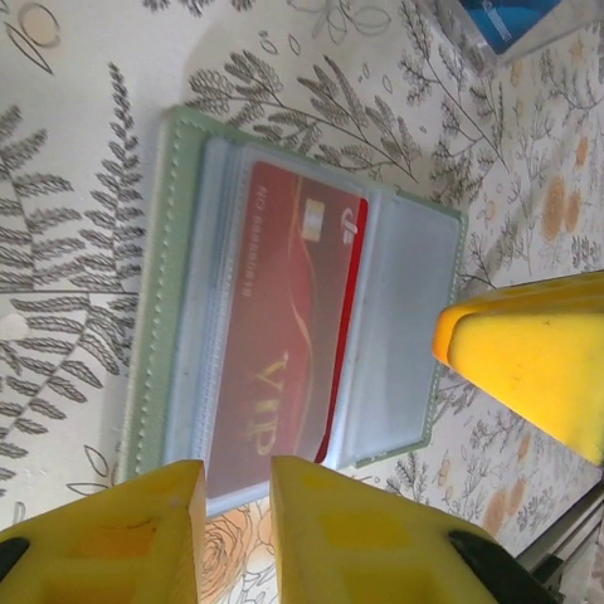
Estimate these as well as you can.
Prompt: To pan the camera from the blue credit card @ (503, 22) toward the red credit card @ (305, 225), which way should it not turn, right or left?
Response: right

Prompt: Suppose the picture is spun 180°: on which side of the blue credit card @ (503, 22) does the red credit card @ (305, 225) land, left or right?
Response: right

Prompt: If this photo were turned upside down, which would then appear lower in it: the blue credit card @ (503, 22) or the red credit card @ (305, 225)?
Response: the blue credit card

